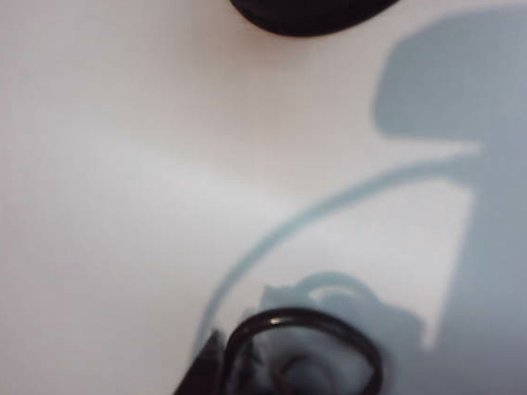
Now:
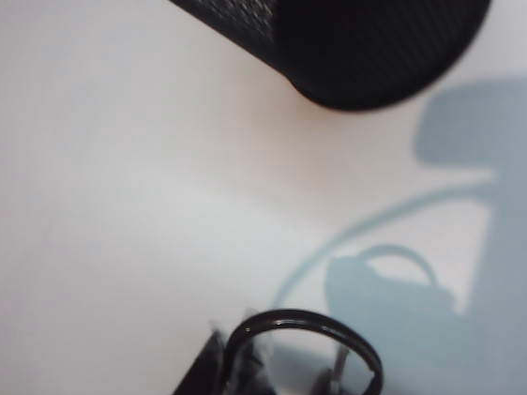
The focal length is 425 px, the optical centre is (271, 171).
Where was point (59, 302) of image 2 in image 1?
[10, 288]
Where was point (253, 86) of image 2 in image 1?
[199, 23]
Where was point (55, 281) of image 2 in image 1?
[5, 265]
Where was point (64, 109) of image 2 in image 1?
[5, 70]
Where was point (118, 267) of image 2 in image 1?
[64, 249]
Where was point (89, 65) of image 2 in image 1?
[27, 17]
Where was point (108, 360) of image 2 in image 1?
[58, 353]
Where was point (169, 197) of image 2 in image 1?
[112, 166]
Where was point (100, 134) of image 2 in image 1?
[41, 96]
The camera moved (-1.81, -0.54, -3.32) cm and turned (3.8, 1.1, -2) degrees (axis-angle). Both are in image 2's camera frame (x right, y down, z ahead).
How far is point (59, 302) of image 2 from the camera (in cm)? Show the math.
In image 1: (10, 288)
Lens distortion: small
Corrected for the turn = (10, 288) rotated by (-3.8, -1.1, 2) degrees = (-11, 311)
Parallax in x = -11 - 59 = -70 px
Pixels from centre = -11 - 271 = -282 px
Depth = (focal length * move right - pixels from centre * move ahead) / parallax = (425 * (-1.81) - (-282) * (-3.32)) / (-70) = (-769.25 - 936.24) / (-70) = -1705.49 / (-70) = 24.4 cm
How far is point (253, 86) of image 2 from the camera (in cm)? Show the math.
In image 1: (199, 23)
Lens distortion: small
Corrected for the turn = (199, 23) rotated by (-3.8, -1.1, 2) degrees = (197, 51)
Parallax in x = 197 - 253 = -56 px
Pixels from centre = 197 - 271 = -74 px
Depth = (focal length * move right - pixels from centre * move ahead) / parallax = (425 * (-1.81) - (-74) * (-3.32)) / (-56) = (-769.25 - 245.68) / (-56) = -1014.93 / (-56) = 18.1 cm
